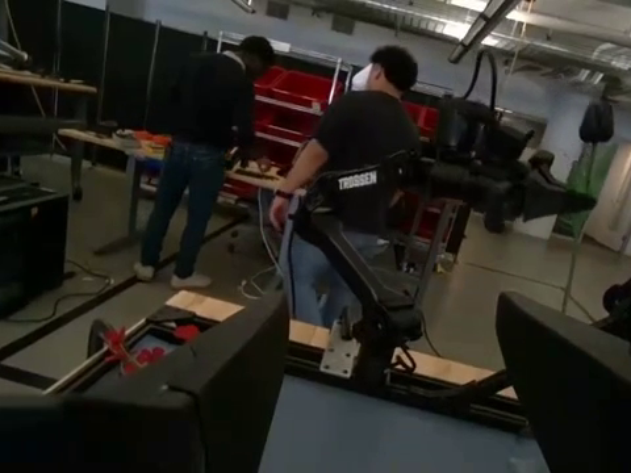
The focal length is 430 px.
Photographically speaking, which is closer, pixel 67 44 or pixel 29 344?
pixel 29 344

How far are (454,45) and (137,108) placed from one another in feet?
11.175

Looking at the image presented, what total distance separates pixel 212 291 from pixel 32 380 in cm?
117.3

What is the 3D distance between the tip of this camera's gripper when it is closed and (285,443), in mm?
510

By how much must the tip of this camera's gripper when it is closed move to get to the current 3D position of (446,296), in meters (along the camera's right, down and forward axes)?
(1.092, 0.487, 3.410)

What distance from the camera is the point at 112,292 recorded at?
104.87 inches

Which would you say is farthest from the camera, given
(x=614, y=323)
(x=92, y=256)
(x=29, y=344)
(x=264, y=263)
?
(x=264, y=263)

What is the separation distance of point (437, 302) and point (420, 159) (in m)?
2.958

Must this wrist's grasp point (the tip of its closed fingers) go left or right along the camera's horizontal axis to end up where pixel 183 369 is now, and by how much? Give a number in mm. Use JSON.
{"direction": "left", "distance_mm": 42}

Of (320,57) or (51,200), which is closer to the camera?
(51,200)

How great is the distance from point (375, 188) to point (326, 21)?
4.656m

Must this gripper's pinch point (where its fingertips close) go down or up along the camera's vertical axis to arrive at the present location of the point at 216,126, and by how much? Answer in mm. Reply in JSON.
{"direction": "up", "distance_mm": 646}

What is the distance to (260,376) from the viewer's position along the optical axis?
84 mm

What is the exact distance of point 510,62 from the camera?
454.7cm

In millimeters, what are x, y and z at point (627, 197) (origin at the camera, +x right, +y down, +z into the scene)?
(3549, -445, 4467)

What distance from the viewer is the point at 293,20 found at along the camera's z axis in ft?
15.559

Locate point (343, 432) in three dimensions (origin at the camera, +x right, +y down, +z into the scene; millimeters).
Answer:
(40, 273, 586)

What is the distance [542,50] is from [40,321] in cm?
506.2

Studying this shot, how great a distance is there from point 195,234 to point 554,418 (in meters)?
2.730

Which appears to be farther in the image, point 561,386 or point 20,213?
point 20,213

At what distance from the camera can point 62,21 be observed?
14.442 ft

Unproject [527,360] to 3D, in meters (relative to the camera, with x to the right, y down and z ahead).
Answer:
(0.045, 0.027, 0.086)

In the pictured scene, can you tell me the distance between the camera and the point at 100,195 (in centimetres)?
448.3

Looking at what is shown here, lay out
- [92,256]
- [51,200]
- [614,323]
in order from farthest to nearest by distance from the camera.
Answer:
[92,256]
[51,200]
[614,323]

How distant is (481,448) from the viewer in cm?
60.0

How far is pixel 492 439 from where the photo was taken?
623 mm

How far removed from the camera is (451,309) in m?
3.250
